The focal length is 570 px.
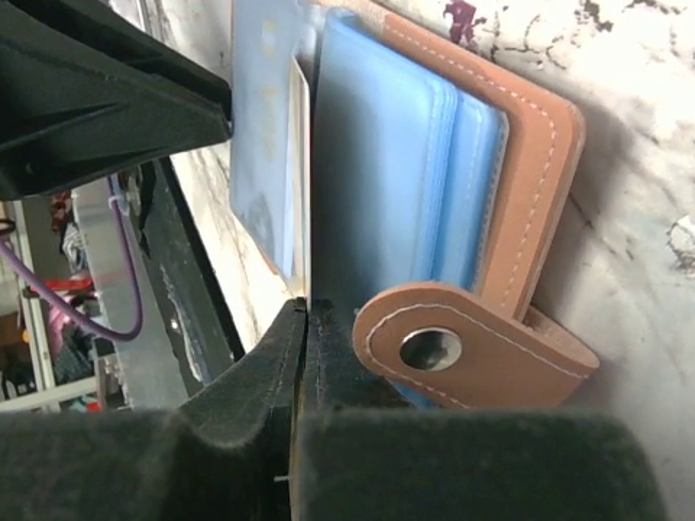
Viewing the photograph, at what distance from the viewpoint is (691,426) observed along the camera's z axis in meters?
0.09

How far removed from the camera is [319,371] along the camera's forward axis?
0.312 feet

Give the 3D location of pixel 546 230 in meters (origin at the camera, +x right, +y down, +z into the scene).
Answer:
(0.033, -0.005, 0.095)

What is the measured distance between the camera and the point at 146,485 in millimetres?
33

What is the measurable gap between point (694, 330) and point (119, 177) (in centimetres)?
44.7

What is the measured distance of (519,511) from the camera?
0.100 ft

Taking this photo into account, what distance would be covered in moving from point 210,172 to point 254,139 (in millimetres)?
90

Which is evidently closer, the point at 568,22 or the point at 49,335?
the point at 568,22

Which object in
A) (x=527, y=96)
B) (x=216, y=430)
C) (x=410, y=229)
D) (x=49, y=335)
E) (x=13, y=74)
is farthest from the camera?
(x=49, y=335)

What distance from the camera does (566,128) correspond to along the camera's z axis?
0.284ft

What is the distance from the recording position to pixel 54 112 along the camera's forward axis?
0.19 metres

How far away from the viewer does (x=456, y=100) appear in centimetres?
10.0

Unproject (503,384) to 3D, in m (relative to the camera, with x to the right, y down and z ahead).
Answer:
(0.027, 0.022, 0.102)

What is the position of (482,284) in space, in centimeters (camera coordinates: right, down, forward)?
(2.6, 0.4, 10.8)

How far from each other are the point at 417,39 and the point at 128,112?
4.79 inches

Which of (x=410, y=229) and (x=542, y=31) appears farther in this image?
(x=410, y=229)

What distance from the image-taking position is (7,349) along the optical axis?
2.11 meters

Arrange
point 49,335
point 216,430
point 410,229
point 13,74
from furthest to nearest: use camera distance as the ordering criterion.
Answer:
point 49,335 → point 13,74 → point 410,229 → point 216,430

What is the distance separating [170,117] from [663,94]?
0.16 m

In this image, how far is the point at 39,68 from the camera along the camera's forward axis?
0.587 ft

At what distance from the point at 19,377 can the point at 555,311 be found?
2.46m

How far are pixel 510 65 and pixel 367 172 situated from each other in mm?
40

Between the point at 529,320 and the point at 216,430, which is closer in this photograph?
the point at 216,430
